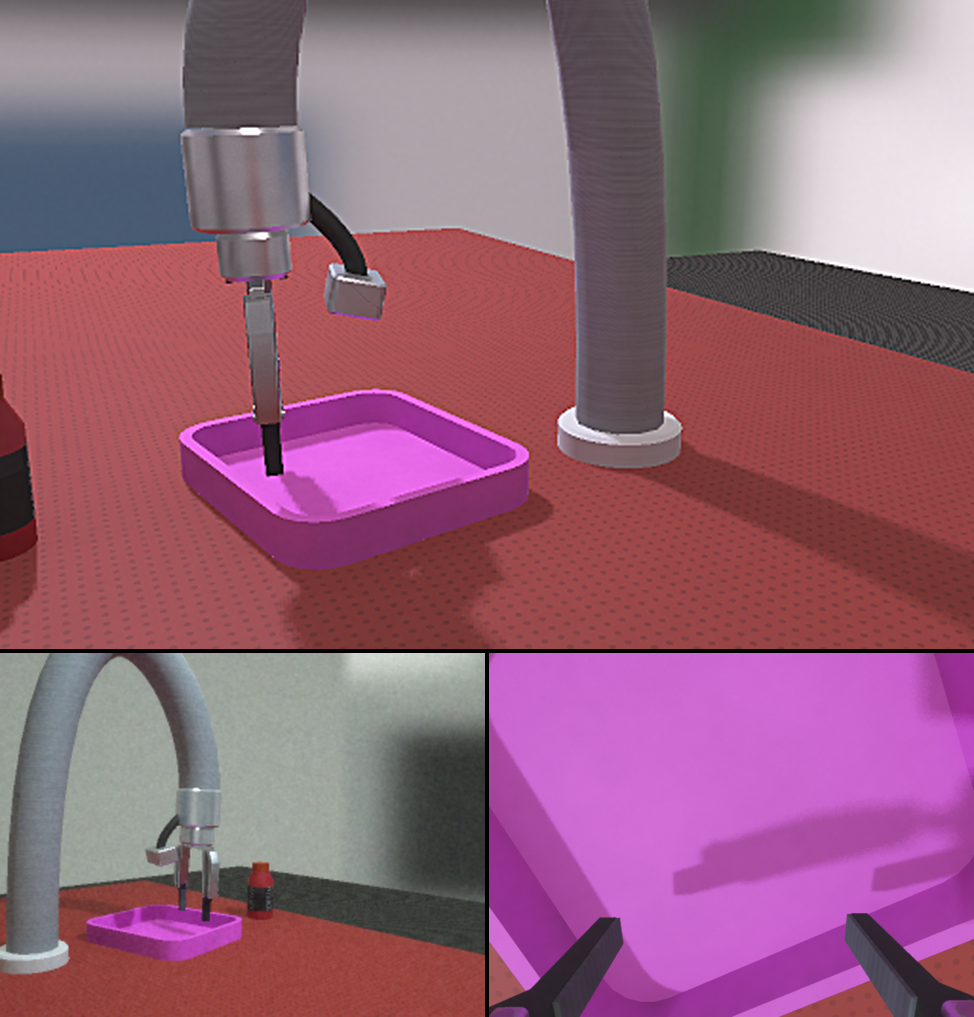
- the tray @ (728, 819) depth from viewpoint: 113 mm
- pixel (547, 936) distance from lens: 111 mm
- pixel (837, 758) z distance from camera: 109 mm
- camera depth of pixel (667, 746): 107 mm
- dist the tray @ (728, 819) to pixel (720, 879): 26 mm
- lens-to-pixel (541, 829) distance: 114 mm
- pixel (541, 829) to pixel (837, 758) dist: 124 mm
